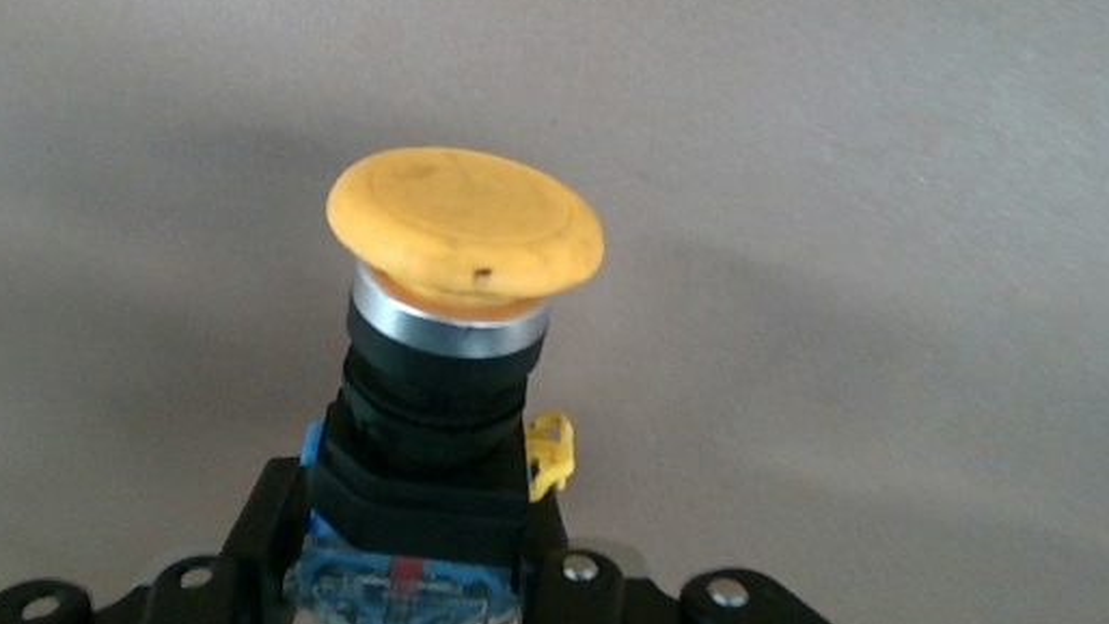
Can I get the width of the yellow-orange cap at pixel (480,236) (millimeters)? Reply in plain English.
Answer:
The physical width of the yellow-orange cap at pixel (480,236) comes out to 43 millimeters.
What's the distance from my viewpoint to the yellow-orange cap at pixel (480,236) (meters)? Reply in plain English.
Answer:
Relative to the camera, the yellow-orange cap at pixel (480,236) sits at a depth of 0.122 meters.
